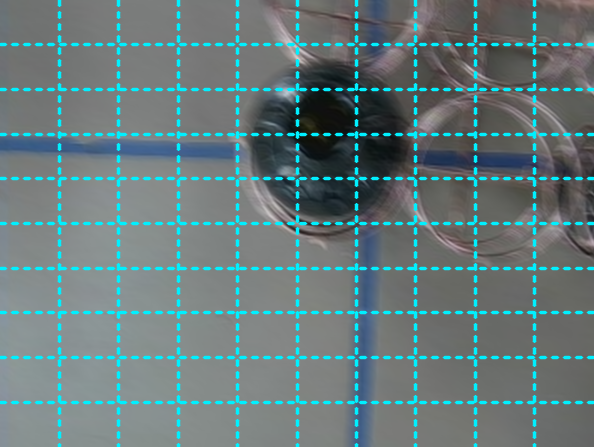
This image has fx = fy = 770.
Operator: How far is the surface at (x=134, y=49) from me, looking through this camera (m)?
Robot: The surface at (x=134, y=49) sits about 0.508m away.
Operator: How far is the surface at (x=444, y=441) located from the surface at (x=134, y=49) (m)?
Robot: Roughly 0.328m in a straight line.
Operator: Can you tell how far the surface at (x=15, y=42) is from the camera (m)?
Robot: 0.513m.
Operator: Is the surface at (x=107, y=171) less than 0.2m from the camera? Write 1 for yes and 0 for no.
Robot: 0
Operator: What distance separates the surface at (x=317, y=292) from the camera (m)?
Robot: Looks like 0.513m.
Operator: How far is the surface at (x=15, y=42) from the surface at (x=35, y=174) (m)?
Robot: Approximately 0.084m.
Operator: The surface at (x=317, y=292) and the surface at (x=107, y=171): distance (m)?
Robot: ~0.156m
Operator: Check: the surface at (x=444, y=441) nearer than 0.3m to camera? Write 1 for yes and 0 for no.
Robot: 0
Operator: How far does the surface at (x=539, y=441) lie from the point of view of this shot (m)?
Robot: Looks like 0.511m.
